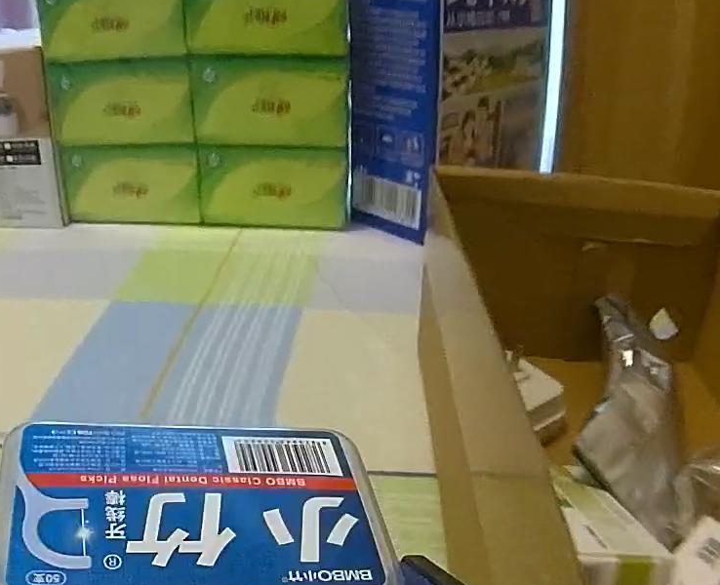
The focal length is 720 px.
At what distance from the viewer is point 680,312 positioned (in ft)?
1.56

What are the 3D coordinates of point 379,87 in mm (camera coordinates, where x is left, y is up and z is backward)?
(-21, 175, -611)

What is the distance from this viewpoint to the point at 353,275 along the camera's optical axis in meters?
0.58

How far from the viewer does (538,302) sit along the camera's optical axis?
466mm

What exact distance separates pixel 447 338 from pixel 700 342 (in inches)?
9.54

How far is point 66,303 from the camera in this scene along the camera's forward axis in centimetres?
52.2

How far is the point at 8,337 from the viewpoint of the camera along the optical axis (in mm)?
475

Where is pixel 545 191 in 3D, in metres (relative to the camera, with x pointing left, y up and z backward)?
(-0.114, 0.062, -0.432)

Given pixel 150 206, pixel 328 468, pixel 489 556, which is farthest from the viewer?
pixel 150 206

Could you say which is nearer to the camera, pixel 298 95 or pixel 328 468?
pixel 328 468

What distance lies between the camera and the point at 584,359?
1.590 ft

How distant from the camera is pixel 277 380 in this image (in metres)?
0.45

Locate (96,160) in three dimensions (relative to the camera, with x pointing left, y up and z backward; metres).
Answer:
(0.234, 0.125, -0.628)

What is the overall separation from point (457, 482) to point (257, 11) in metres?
0.42

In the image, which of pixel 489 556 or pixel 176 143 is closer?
pixel 489 556

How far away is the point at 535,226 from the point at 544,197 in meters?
0.02

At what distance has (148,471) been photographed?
131mm

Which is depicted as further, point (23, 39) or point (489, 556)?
point (23, 39)

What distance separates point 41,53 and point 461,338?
0.47 m

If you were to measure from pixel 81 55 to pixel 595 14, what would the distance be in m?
0.51

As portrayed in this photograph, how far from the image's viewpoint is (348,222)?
2.231 feet

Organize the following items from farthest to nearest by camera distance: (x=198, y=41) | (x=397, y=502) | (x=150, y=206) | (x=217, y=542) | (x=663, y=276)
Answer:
(x=150, y=206), (x=198, y=41), (x=663, y=276), (x=397, y=502), (x=217, y=542)

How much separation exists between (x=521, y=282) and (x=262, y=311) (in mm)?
187
